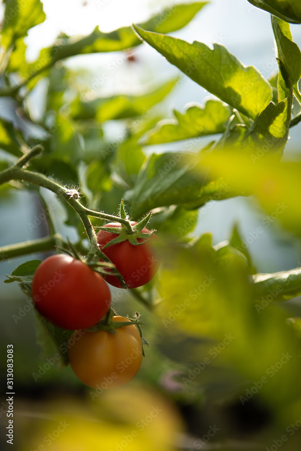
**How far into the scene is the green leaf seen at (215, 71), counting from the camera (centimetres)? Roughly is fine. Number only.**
24

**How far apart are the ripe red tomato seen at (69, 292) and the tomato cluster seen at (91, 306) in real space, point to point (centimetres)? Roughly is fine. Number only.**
1

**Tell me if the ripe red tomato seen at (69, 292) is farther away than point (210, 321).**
Yes.

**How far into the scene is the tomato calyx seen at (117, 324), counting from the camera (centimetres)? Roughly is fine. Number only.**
23

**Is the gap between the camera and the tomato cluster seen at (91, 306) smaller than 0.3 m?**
Yes.

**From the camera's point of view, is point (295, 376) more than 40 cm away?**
No.

